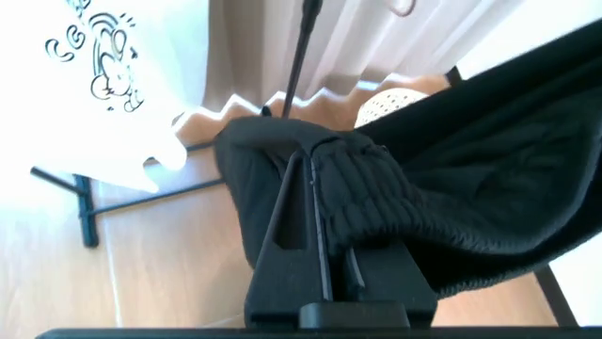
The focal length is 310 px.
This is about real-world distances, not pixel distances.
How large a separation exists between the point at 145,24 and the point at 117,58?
10.4 centimetres

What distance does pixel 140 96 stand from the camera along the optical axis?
0.616 metres

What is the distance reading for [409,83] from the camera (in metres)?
1.569

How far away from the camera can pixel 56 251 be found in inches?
43.31

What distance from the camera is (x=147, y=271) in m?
1.130

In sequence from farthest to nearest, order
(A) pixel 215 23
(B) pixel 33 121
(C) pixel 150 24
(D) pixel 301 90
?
1. (D) pixel 301 90
2. (A) pixel 215 23
3. (C) pixel 150 24
4. (B) pixel 33 121

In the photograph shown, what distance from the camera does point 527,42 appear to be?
46.05 inches

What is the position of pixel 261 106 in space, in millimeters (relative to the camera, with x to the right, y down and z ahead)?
(-165, -282, 1366)

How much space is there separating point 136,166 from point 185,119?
23.26 inches

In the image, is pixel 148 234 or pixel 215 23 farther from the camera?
pixel 148 234

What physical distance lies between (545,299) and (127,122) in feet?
5.559

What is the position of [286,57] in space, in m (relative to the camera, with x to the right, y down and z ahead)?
(-0.047, -0.404, 1.104)

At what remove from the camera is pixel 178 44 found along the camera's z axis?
0.693m

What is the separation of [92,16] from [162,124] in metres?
0.303

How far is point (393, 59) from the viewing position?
4.335 feet

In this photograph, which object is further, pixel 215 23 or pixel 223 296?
pixel 223 296

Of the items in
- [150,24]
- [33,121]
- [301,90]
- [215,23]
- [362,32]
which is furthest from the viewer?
[301,90]

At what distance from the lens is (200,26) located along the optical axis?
665 millimetres

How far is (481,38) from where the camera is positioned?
1303mm

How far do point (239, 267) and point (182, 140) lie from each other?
0.575m

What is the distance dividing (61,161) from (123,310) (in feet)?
2.610

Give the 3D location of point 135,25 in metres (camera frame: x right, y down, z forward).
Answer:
(-0.305, -0.270, 0.571)

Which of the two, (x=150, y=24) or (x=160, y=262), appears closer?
(x=150, y=24)
